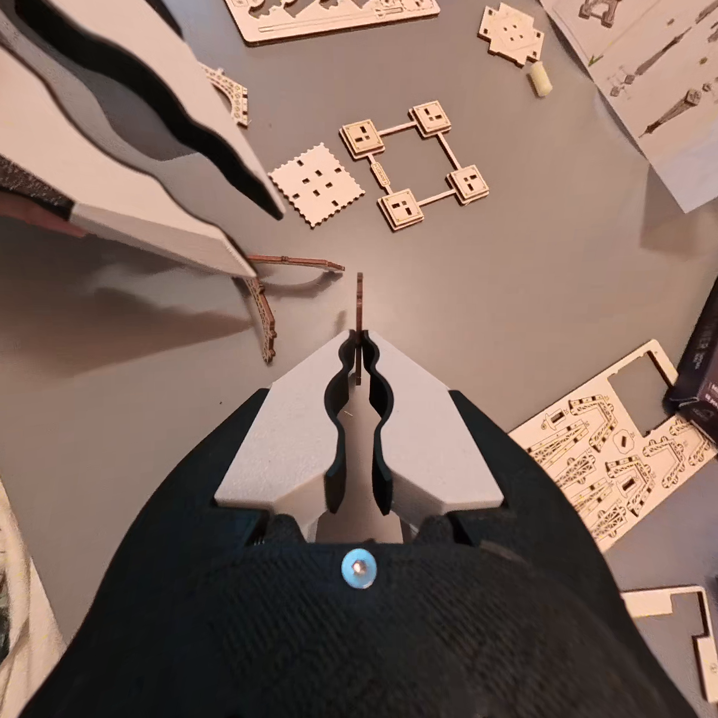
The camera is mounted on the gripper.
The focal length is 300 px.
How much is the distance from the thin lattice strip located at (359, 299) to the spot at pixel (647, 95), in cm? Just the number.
32.0
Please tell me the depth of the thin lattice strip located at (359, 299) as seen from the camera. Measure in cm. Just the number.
14.5
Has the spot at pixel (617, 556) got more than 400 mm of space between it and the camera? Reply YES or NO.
NO
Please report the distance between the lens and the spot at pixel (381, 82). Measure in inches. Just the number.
9.0
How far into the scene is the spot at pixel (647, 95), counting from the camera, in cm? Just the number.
24.8
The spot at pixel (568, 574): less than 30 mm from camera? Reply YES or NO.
NO
